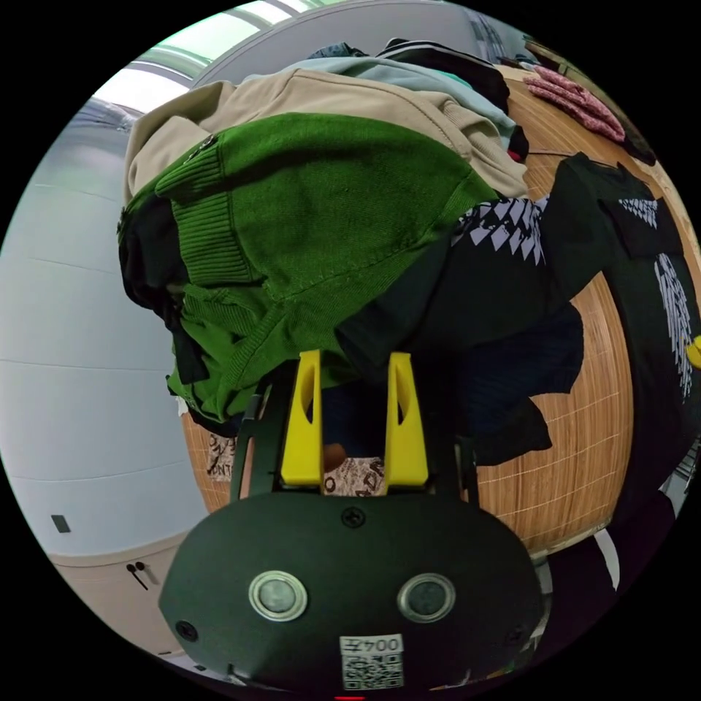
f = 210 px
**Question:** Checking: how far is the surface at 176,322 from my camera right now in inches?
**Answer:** 9.7

